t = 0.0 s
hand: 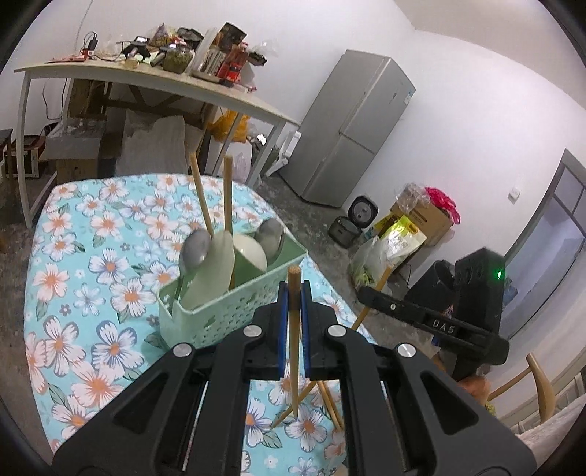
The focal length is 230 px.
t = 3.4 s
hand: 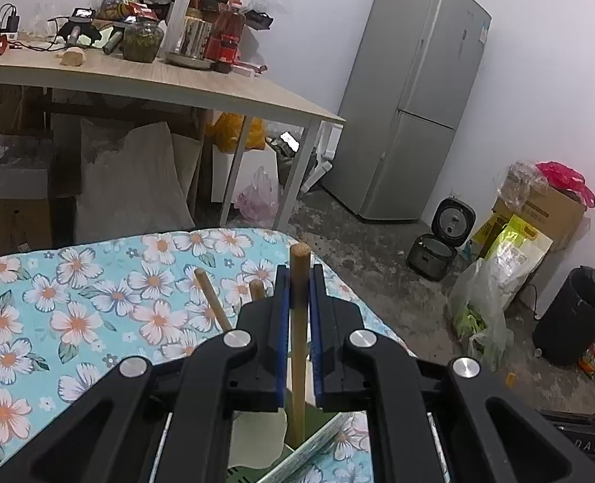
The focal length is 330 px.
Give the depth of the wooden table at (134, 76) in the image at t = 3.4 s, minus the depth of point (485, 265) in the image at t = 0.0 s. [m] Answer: 0.42 m
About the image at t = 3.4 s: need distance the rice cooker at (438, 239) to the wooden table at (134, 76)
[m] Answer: 1.75 m
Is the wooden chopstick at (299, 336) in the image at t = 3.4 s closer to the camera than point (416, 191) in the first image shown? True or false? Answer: true
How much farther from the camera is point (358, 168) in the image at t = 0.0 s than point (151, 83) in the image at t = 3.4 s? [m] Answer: 1.64 m
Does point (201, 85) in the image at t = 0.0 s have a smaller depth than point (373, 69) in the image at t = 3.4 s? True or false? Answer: true
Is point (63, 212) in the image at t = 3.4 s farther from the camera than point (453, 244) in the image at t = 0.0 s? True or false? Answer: false
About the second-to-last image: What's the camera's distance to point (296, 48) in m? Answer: 1.61 m
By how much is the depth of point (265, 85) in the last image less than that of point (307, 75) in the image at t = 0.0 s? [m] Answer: 0.89 m
